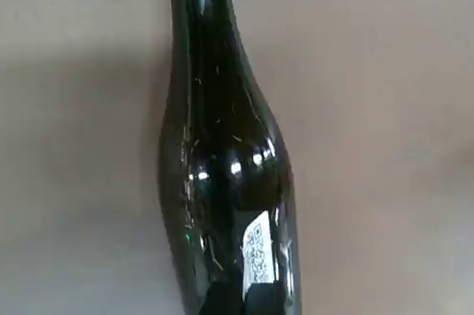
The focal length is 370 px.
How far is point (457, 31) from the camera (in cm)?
30.5
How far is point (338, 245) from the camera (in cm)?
35.2
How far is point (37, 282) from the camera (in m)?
0.261
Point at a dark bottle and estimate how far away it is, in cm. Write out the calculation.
Position in the image: (225, 178)
Edges: (161, 143), (281, 135)
Apparent span = √((281 - 161)² + (143 - 135)²) = 120 px
Physical span ≈ 7.1 cm
Depth = focal length · physical span / apparent span = 370 · 7.1 / 120 = 21.9 cm
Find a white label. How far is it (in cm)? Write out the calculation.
Position in the image: (258, 253)
Edges: (243, 254), (272, 254)
Apparent span = 272 - 243 = 29 px
Physical span ≈ 1.8 cm
Depth = focal length · physical span / apparent span = 370 · 1.8 / 29 = 23.0 cm
